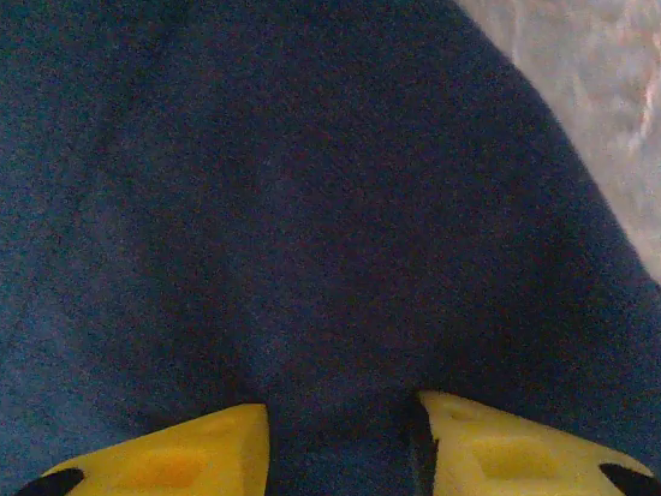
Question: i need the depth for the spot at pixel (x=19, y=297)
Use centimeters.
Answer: 9.2

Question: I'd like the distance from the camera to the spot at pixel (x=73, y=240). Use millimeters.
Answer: 89

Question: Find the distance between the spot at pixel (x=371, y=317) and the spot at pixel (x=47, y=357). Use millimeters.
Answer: 66

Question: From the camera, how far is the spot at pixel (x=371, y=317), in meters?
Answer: 0.089

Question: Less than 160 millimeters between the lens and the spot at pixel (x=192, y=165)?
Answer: yes

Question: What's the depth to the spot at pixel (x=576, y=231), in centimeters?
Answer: 8.1

